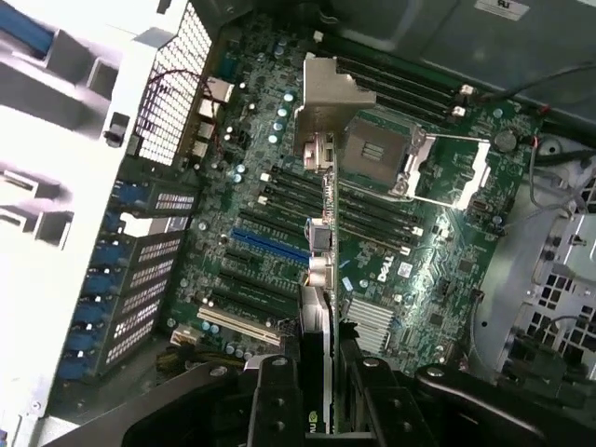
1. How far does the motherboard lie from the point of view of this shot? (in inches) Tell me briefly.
About 13.8 inches.
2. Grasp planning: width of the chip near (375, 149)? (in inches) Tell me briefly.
Approximately 2.2 inches.
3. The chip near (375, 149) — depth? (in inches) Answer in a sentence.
The chip near (375, 149) sits about 13.7 inches away.
